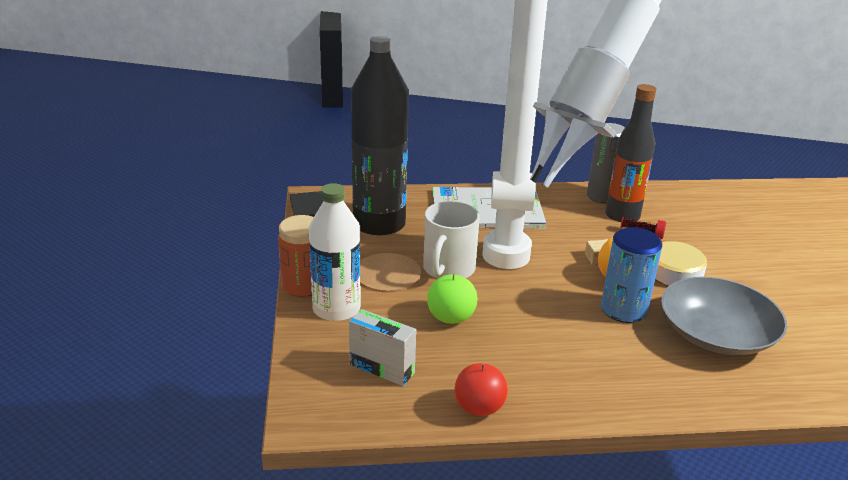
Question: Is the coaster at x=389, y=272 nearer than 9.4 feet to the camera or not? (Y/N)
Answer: Y

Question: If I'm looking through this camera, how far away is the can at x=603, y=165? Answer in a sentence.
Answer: From the viewpoint of this photo, the can at x=603, y=165 is 4.5 feet away.

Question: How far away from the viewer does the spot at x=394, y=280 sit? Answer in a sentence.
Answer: The distance between the lens and the spot at x=394, y=280 is 3.9 feet.

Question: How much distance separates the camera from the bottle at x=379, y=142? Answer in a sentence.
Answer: In camera coordinates, the bottle at x=379, y=142 has a depth of 4.0 feet.

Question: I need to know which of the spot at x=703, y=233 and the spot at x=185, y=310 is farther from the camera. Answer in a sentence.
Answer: As for the spot at x=703, y=233 and the spot at x=185, y=310, the farther away is the spot at x=185, y=310.

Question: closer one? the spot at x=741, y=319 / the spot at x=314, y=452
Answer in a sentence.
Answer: Of the two, the spot at x=741, y=319 and the spot at x=314, y=452, the one nearest the camera is the spot at x=314, y=452.

